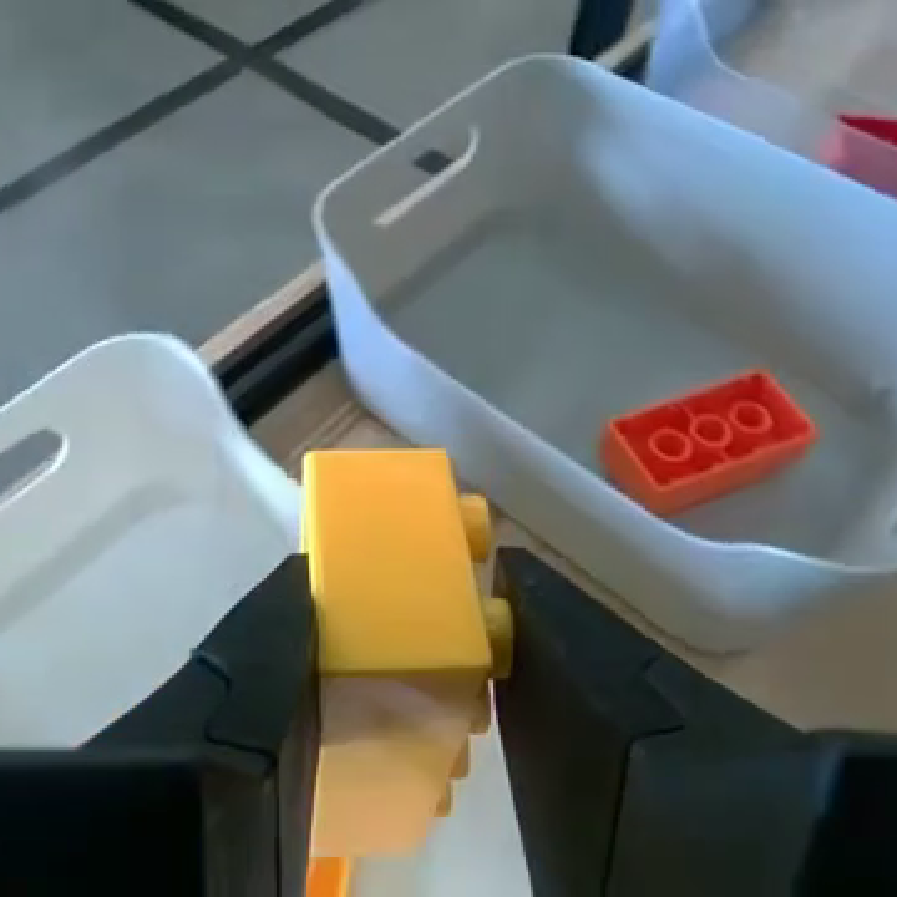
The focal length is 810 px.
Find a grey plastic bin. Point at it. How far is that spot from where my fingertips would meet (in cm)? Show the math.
Where the fingertips would meet: pixel (407, 597), depth ~ 11.0 cm
Grey plastic bin: pixel (873, 252), depth ~ 26.5 cm
Ahead = object depth - fingertip depth = 26.5 - 11.0 = 15.5 cm
Right of the fingertips ~ 16.9 cm
Down from the fingertips ~ -8.7 cm
Distance = sqrt(ahead**2 + right**2 + down**2) = sqrt(15.5**2 + 16.9**2 + (-8.7)**2) = 24.5 cm
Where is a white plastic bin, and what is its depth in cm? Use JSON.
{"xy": [3, 579], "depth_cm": 25.8}
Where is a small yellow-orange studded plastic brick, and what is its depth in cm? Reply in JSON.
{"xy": [397, 564], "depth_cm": 9.8}
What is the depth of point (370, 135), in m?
1.834
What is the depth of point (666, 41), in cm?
35.4
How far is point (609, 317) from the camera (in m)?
0.334
